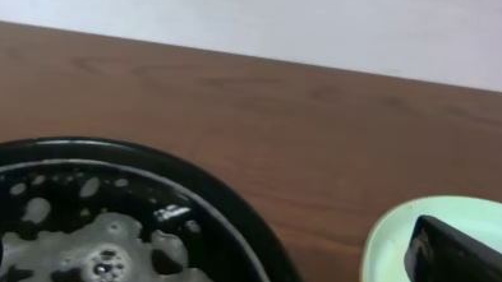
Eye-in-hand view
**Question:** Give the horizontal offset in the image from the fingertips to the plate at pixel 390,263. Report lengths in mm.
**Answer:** 130 mm to the right

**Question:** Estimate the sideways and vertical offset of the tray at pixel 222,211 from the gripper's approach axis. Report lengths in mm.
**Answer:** 17 mm to the right, then 138 mm down

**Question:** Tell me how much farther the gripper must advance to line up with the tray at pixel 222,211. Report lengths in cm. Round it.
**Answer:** roughly 18 cm

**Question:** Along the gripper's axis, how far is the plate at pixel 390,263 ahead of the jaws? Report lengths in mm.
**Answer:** roughly 140 mm

